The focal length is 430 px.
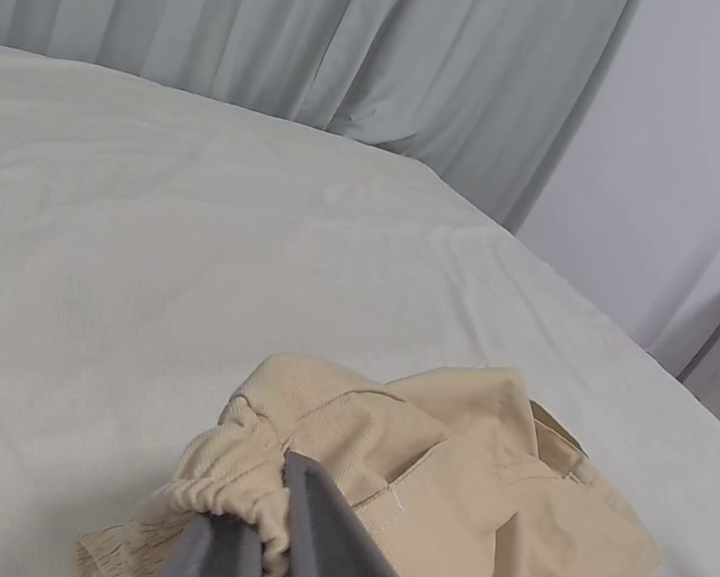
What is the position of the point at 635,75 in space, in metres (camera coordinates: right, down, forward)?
(1.333, -0.931, 1.730)

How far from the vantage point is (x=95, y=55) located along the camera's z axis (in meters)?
0.86

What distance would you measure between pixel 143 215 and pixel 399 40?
1175 millimetres

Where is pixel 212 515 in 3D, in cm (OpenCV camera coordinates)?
(-2.4, 4.1, 6.9)

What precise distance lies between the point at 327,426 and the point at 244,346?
0.874 feet

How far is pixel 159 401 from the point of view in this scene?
26.9 centimetres

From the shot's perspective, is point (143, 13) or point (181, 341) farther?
point (143, 13)

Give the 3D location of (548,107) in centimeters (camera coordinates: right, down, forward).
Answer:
(87.8, -77.9, 179.4)

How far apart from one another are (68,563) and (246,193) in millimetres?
536

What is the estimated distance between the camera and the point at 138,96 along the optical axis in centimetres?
79.2

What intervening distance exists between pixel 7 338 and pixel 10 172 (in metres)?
0.25

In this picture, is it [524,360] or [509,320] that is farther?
[509,320]

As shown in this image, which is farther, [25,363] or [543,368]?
[543,368]

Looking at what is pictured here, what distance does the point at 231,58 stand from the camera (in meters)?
1.04

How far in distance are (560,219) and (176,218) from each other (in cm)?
198.8

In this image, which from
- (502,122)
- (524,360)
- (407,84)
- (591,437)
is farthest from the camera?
(502,122)

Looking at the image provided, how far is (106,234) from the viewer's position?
0.37 metres

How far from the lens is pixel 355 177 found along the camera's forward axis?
988 mm

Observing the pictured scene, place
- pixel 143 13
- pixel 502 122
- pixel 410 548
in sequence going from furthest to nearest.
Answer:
pixel 502 122 → pixel 143 13 → pixel 410 548

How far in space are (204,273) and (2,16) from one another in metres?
0.96

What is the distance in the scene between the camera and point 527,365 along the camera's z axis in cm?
59.4

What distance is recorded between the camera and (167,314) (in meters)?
0.34

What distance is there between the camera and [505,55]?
4.932 feet
